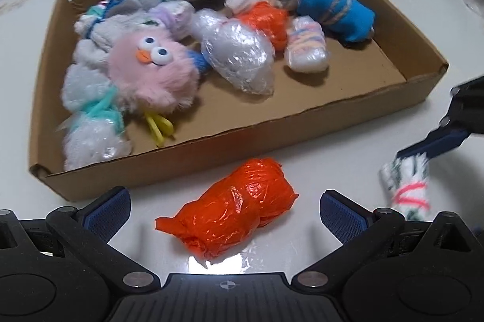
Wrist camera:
Were the photo printed and hung upside down on a wall, which of the orange bag roll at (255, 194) or the pink fuzzy toy would be seen nearer the floor?
Answer: the pink fuzzy toy
Which way should the wrist shift in the image, right or left, to go from hovering above the pink fuzzy toy to hovering above the orange bag roll?
Answer: right
If a finger tracing straight across the picture must touch the pink fuzzy toy before the orange bag roll, does it start from the left or right?
Answer: left
If rows were numbered upward starting from the bottom edge, which of the orange bag roll or the pink fuzzy toy would be in a higher-numbered row?
Answer: the pink fuzzy toy
